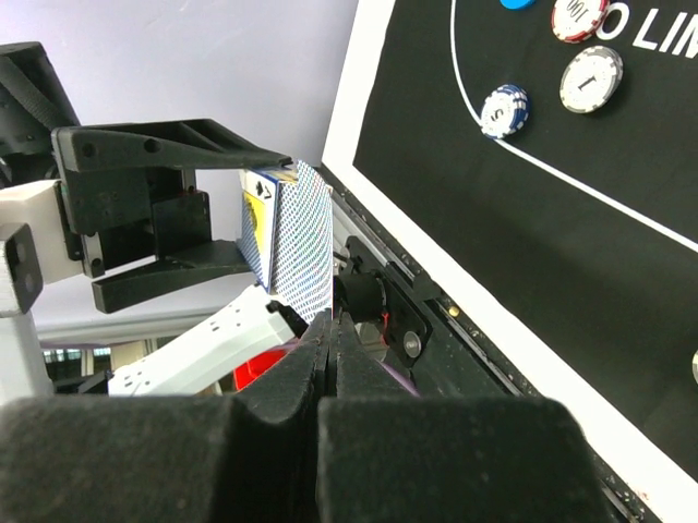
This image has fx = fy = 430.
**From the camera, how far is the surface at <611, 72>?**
Approx. 28.1cm.

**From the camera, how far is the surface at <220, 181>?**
Approx. 68.2cm.

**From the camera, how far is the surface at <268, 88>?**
Approx. 62.7cm.

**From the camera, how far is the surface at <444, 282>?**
Approx. 45.3cm.

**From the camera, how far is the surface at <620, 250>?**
Approx. 29.5cm.

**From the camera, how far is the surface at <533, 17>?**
Approx. 34.2cm.

